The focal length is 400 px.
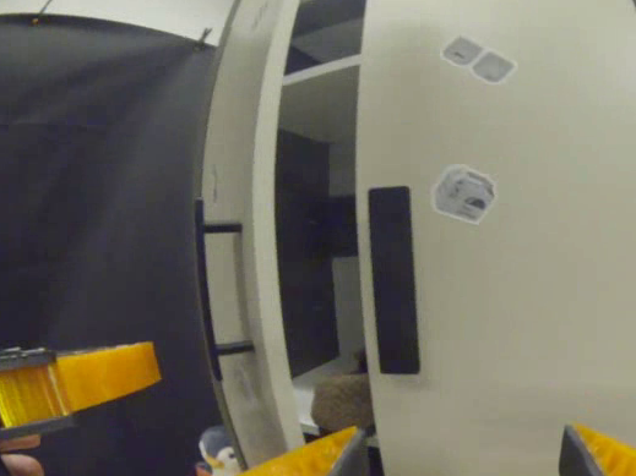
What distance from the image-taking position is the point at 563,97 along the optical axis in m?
0.222

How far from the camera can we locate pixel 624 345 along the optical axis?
19.0 cm

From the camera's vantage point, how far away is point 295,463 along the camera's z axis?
115 millimetres

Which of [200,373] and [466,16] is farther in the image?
[200,373]

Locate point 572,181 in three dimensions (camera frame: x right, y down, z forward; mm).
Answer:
(162, -47, 217)

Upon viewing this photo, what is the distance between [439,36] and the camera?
281 millimetres

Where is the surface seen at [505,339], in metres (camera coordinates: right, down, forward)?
(0.126, 0.080, 0.240)

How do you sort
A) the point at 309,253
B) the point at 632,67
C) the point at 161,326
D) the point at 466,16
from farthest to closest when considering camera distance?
the point at 161,326 → the point at 309,253 → the point at 466,16 → the point at 632,67

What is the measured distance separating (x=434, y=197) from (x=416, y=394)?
0.565 feet

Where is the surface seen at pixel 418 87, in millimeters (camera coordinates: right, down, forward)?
(69, -137, 286)

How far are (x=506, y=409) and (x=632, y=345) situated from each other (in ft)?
0.354

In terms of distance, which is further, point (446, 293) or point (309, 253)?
point (309, 253)

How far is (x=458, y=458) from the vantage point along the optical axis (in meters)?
0.256

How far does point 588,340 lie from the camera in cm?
20.5

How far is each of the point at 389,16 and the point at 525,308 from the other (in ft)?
1.030

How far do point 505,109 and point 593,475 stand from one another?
0.856ft

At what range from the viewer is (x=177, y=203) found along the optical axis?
1.052 metres

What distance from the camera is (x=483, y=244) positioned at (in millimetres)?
252

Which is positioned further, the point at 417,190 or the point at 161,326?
the point at 161,326

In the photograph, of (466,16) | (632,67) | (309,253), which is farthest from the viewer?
(309,253)

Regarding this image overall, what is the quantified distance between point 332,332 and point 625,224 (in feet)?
1.912

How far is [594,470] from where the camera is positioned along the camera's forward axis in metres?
0.076
